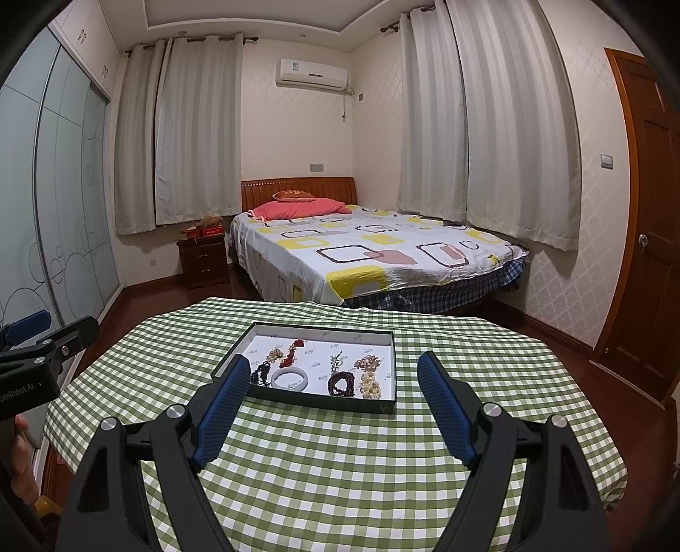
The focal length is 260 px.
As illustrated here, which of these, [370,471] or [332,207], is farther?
[332,207]

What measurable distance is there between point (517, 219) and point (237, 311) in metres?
1.68

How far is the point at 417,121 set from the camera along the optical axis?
1.89m

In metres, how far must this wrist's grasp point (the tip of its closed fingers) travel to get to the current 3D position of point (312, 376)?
0.38

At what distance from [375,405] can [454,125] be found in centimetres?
205.6

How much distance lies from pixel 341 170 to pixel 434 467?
323.2cm

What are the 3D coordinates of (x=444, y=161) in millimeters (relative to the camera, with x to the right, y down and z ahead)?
(894, -1036, 1758)

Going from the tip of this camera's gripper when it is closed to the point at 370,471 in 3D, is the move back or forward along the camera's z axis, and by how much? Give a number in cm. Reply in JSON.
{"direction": "forward", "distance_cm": 16.4}

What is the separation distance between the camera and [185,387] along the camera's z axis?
439 mm

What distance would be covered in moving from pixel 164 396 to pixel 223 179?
2.44 meters

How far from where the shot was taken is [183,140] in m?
1.94

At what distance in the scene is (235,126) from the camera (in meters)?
2.12

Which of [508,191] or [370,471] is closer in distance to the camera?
[370,471]

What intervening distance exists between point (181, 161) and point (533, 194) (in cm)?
293.7

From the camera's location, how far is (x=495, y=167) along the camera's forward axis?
4.606ft

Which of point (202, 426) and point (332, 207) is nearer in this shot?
point (202, 426)

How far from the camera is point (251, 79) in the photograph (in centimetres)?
208.2

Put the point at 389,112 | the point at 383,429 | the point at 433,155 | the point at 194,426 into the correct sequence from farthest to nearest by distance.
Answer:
the point at 389,112 → the point at 433,155 → the point at 383,429 → the point at 194,426

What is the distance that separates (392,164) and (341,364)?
98.28 inches

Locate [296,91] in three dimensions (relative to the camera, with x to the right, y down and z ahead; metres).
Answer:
(-0.423, -2.320, 2.366)

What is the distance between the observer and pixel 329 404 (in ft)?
1.32

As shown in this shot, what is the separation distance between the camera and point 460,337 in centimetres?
59.1

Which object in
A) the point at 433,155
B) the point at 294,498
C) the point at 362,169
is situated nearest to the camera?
the point at 294,498

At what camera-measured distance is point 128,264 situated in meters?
2.14

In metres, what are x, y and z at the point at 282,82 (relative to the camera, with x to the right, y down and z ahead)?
(-0.560, -2.357, 2.211)

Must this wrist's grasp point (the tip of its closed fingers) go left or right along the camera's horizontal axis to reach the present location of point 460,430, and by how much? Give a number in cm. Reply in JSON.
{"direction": "right", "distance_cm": 4.3}

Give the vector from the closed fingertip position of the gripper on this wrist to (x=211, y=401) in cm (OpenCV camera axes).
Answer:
(-4.6, 0.4, -4.7)
